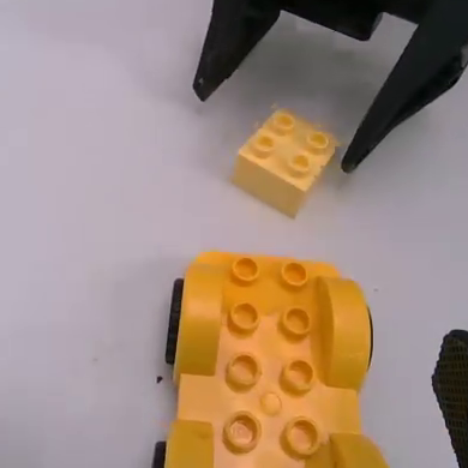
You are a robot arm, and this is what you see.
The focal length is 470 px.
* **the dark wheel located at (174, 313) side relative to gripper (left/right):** Left.
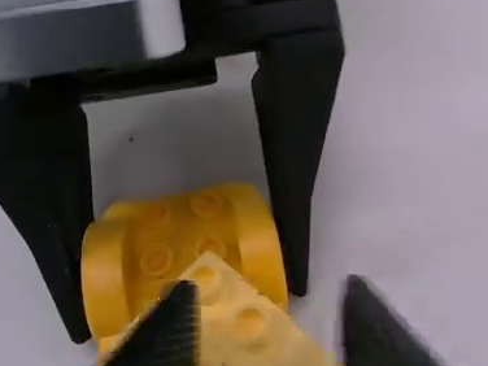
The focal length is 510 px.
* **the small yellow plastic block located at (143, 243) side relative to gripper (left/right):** Left.
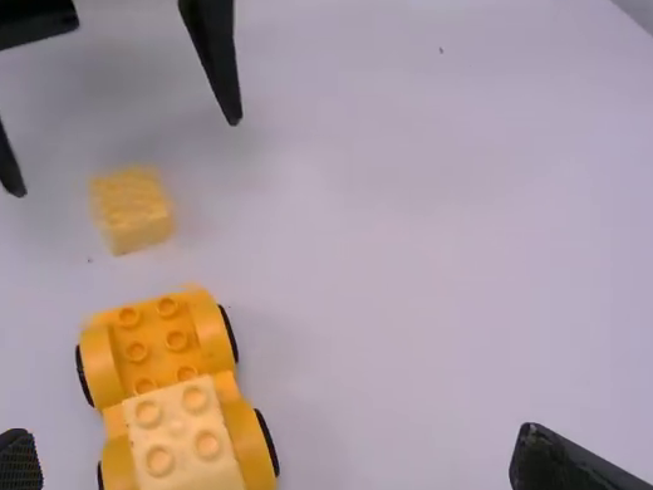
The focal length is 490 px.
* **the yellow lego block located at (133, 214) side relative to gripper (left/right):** Left.
